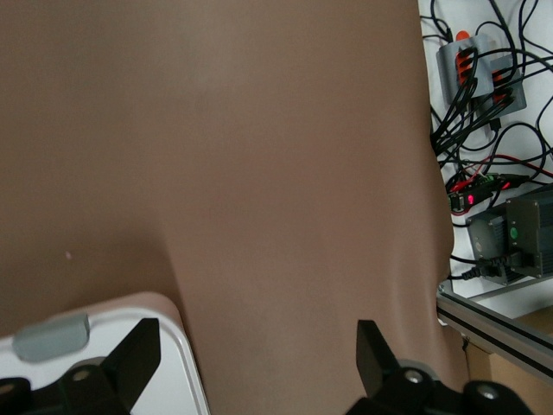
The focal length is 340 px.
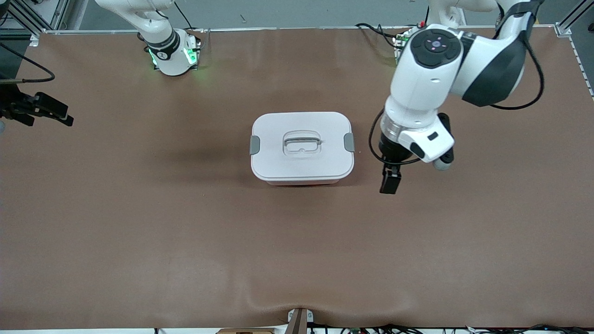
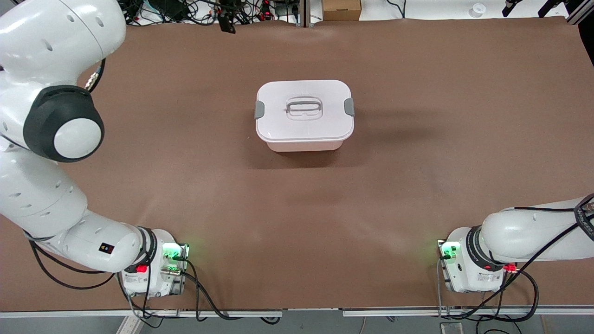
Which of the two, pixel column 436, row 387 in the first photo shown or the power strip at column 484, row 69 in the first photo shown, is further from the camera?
the power strip at column 484, row 69 in the first photo shown
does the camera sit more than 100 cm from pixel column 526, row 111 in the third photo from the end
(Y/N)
N
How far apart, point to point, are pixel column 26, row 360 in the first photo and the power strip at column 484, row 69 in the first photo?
~71.3 cm
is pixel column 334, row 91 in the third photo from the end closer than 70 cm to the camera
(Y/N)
Y
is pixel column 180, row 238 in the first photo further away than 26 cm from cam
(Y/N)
Y
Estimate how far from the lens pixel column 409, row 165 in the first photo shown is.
~55.1 cm
